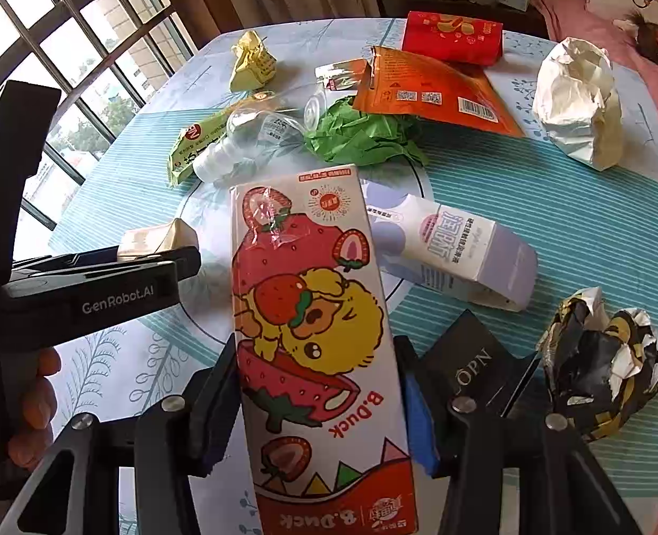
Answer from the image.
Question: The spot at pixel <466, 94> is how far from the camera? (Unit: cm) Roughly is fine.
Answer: 19

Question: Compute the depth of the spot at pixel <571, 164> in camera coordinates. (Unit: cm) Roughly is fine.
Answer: 18

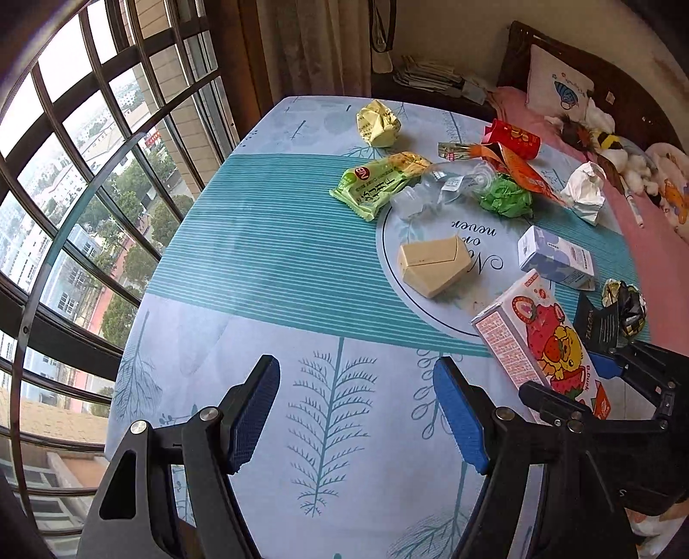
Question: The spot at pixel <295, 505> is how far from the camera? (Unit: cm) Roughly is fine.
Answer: 15

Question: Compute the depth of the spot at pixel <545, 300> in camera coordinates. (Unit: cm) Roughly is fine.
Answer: 16

